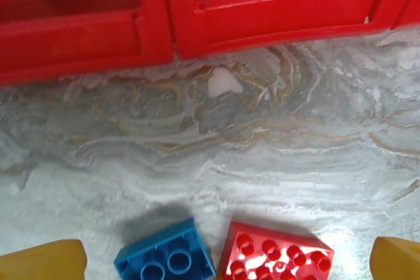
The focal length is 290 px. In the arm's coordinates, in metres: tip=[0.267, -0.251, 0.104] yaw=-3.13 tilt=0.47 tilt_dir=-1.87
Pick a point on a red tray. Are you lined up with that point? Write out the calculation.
Red tray: pixel (277, 16)
Going straight down, the gripper lands at: (205, 202)
Error right in the image ≈ 0.031 m
Error up in the image ≈ 0.099 m
Image right, in the arm's axes = (cos(yaw), sin(yaw)) = (cos(-3.13), sin(-3.13)) = (-1.000, -0.012)
Image up, in the arm's axes = (-sin(yaw), cos(yaw)) = (0.012, -1.000)
Move = error right * image right + error up * image up = 0.031 * (-1.000, -0.012) + 0.099 * (0.012, -1.000) = (-0.030, -0.099) m
Goal = tip + move = (0.267, -0.251) + (-0.030, -0.099) = (0.237, -0.350) m
Length of the move = sqrt((-0.030)^2 + (-0.099)^2) = 0.103 m
Lined up (within 0.02 m)? 0.103 >= 0.02, so no
